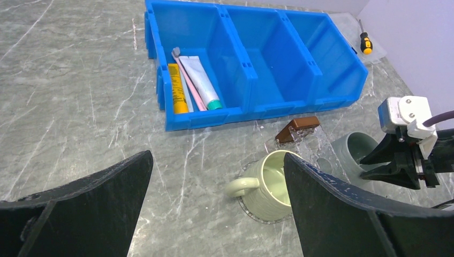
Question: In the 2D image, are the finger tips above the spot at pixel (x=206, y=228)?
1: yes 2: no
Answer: 1: yes

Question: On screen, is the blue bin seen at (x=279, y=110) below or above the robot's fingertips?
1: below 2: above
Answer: 2: above

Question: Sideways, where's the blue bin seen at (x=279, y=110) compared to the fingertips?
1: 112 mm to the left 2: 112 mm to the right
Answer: 2: 112 mm to the right

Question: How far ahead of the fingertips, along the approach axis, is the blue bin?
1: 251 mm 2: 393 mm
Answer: 1: 251 mm

